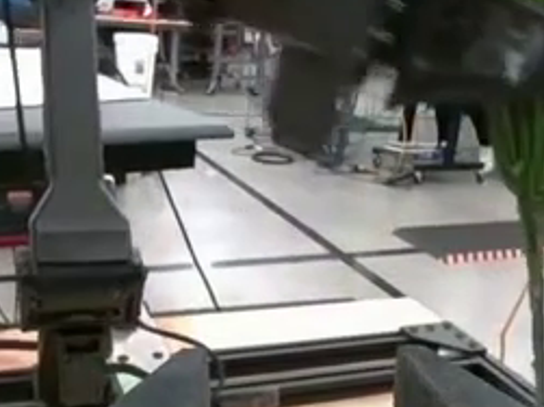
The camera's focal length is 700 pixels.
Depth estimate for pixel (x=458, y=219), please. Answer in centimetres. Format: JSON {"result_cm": 423.7}
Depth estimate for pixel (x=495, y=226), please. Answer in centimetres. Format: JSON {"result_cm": 416.3}
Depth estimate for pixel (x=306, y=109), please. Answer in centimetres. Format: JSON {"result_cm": 20.7}
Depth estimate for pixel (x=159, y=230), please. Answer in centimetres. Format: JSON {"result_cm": 361.3}
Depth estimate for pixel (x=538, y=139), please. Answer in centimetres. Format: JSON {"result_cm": 25.4}
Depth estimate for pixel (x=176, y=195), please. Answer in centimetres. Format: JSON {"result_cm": 411.8}
